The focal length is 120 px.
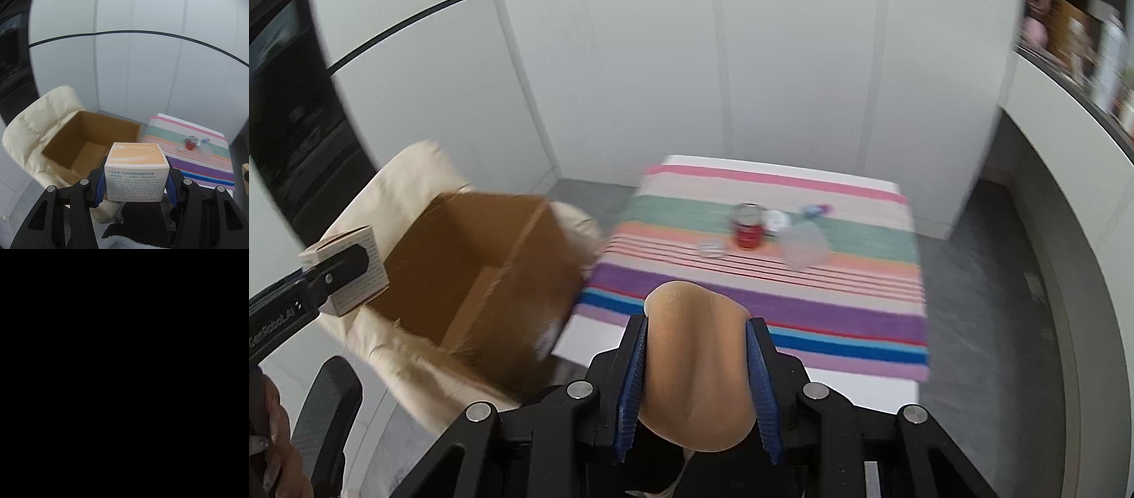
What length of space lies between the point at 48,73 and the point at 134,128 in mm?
839

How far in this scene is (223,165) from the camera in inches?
18.03

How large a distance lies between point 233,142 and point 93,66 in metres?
2.11

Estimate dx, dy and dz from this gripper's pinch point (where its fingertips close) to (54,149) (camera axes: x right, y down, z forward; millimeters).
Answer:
(-283, 49, 260)

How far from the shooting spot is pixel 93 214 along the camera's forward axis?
292mm

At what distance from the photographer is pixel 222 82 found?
70.8 cm

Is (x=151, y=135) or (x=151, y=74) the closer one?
(x=151, y=135)

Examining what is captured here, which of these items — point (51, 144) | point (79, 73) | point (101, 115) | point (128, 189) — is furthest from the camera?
point (79, 73)

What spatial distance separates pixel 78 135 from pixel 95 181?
1.686ft

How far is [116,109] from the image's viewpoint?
1485 millimetres

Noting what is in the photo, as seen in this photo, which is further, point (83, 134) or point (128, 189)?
point (83, 134)

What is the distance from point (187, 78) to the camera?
34.24 inches

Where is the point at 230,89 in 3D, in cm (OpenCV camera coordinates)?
(92.3, -33.5, 69.0)

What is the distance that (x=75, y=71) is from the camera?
100.3 cm

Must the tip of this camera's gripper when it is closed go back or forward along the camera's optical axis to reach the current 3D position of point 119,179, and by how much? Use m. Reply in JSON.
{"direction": "back", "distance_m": 0.040}

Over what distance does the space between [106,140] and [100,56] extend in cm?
101.0

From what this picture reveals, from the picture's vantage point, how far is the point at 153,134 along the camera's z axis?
0.65 m

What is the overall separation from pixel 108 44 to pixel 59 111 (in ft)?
2.90

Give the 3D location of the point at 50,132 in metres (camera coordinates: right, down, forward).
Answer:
(-0.393, 0.037, 0.536)

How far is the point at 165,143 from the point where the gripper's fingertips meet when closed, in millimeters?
517

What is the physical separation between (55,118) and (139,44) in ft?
2.99

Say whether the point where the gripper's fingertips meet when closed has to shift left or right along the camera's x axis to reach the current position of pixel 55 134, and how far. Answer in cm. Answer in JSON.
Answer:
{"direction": "left", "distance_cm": 27.1}

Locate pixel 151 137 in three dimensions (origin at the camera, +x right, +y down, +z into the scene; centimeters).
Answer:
(14.8, 6.9, 63.5)

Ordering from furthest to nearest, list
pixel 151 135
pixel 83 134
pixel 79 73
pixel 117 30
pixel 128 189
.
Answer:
pixel 79 73, pixel 117 30, pixel 151 135, pixel 83 134, pixel 128 189

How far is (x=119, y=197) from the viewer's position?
0.09 meters

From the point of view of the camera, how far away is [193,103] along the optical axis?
3.202 feet

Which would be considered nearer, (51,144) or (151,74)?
(51,144)
